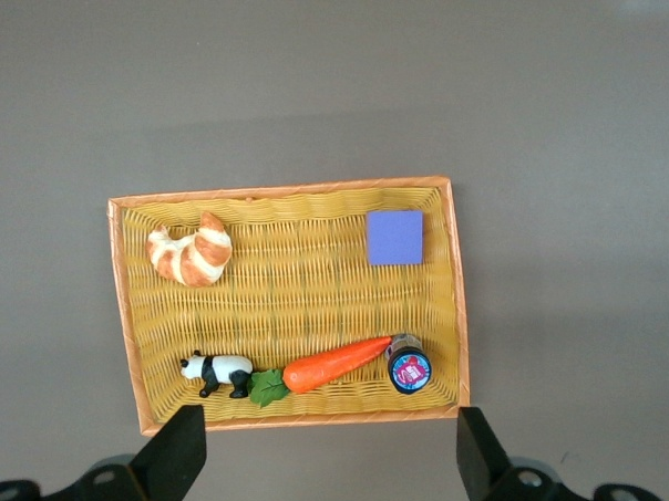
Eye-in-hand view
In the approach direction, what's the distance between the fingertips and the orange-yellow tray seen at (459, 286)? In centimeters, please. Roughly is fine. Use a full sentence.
For the fingertips to be even with the orange-yellow tray seen at (459, 286), the arm must advance 32 cm.
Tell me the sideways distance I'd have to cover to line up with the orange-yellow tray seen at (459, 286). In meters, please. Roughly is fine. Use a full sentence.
The lateral offset of the orange-yellow tray seen at (459, 286) from the gripper fingertips is 0.12 m to the right.
